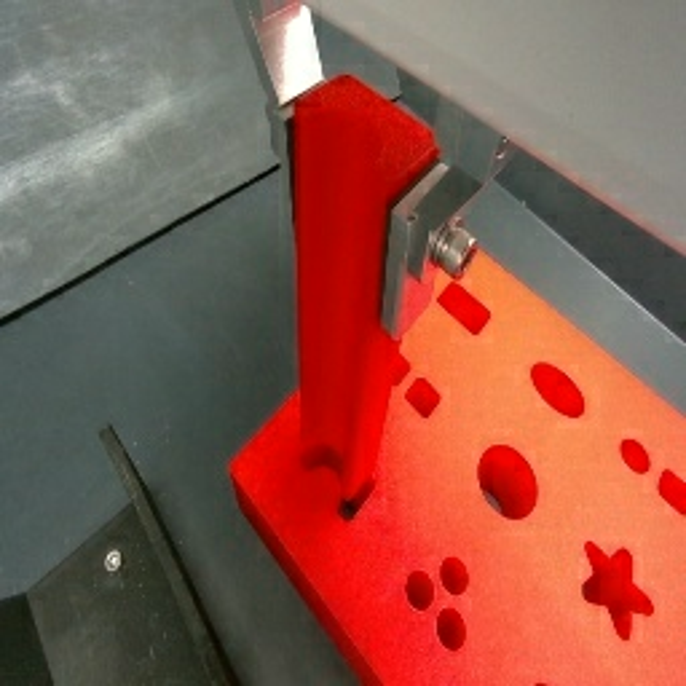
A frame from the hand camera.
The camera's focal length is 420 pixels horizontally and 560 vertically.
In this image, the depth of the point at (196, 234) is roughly 39.5 cm.
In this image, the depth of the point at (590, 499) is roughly 24.7 cm.
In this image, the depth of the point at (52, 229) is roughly 34.5 cm.
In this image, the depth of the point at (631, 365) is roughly 35.6 cm.
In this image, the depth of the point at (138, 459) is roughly 29.3 cm.
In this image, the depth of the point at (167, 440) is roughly 30.0 cm.
